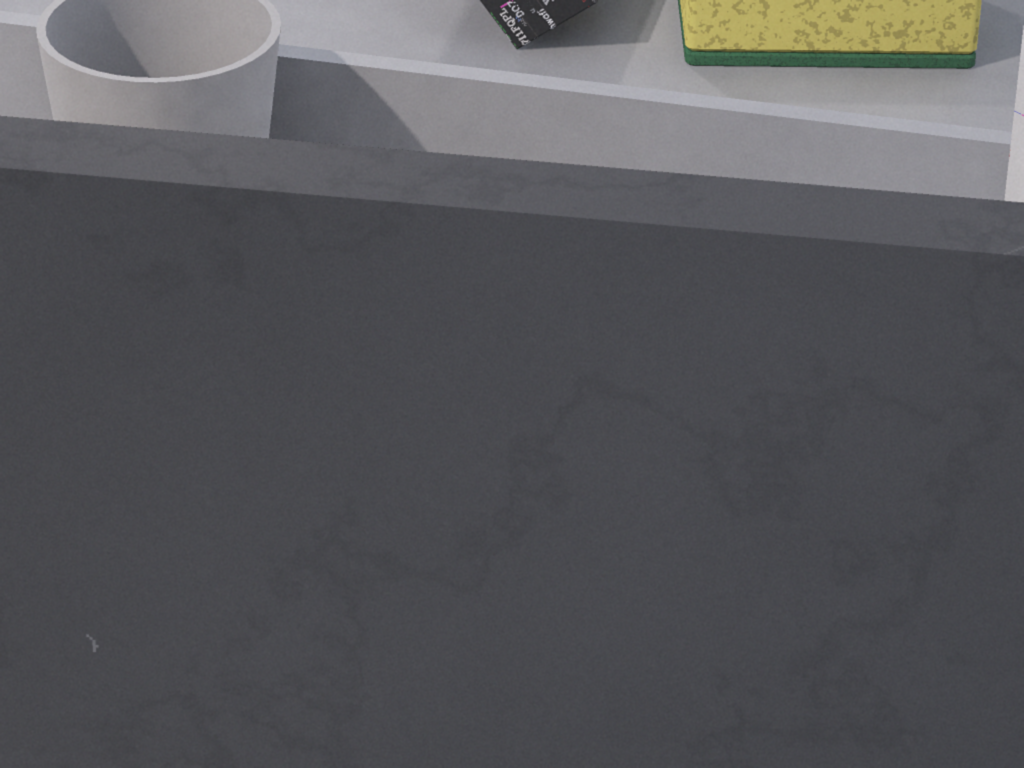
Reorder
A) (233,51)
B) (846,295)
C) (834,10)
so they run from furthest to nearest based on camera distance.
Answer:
(834,10) → (233,51) → (846,295)

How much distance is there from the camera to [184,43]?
3.831 feet

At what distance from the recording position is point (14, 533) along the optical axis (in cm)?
68.7

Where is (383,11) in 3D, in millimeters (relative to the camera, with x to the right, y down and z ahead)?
(-51, -149, 1361)

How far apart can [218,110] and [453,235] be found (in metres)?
0.48

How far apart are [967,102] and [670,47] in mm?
120

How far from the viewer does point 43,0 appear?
1.36 m

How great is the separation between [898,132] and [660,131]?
0.08 metres

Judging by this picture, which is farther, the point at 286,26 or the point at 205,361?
the point at 286,26

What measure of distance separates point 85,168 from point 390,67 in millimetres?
529

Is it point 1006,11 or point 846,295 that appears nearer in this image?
point 846,295

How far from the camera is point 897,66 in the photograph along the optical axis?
1327 millimetres

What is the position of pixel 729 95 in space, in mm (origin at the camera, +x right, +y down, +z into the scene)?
(83, -111, 1306)

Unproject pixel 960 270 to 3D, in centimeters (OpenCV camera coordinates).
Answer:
(8.2, -2.1, 62.4)

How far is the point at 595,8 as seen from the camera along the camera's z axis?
1367 millimetres

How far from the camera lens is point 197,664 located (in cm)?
69.8

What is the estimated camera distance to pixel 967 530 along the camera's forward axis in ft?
2.15

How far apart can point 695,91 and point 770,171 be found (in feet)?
0.53

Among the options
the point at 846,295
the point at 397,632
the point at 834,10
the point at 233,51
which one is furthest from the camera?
the point at 834,10

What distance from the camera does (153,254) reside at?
0.65m

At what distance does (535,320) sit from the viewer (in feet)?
2.11

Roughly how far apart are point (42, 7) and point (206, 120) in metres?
0.28
